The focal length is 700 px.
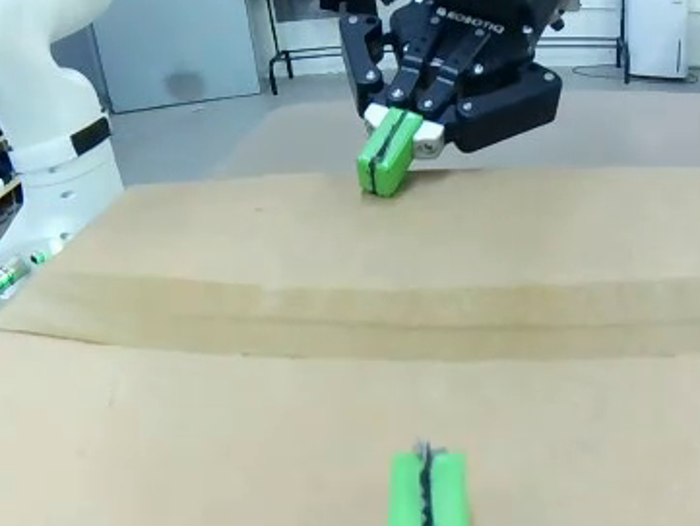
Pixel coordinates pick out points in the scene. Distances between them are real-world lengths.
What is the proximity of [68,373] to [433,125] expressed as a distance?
194 mm

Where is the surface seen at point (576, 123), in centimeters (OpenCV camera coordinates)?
(22.8, -14.3, 66.5)

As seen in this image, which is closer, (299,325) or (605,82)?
(299,325)

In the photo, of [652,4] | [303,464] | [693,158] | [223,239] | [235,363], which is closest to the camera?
[303,464]

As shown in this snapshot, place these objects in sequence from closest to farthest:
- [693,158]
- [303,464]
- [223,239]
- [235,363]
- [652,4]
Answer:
[303,464] < [235,363] < [223,239] < [693,158] < [652,4]

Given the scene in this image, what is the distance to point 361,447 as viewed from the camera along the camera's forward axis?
0.183 metres

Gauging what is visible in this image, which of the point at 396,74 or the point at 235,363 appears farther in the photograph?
the point at 396,74

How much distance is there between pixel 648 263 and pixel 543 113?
116mm

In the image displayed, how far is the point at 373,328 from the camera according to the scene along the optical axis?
23.4 centimetres

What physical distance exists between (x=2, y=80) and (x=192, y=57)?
11.896ft

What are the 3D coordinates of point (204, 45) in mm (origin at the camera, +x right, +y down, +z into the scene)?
(-877, -1303, 3952)

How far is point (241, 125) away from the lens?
3.639 metres

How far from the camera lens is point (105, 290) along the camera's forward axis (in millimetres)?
282

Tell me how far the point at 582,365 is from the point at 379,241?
0.364 ft

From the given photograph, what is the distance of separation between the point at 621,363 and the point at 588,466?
4.5 cm

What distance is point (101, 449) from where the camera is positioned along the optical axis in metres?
0.196

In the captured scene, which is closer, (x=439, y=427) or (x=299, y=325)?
(x=439, y=427)

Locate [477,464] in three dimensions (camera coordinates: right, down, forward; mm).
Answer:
(33, 52, 172)

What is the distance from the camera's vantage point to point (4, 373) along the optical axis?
0.236 meters

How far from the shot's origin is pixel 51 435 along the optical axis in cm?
20.3

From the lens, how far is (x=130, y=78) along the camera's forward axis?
4110mm

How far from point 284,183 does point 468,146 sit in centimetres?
9.6

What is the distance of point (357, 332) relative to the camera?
23.2 centimetres
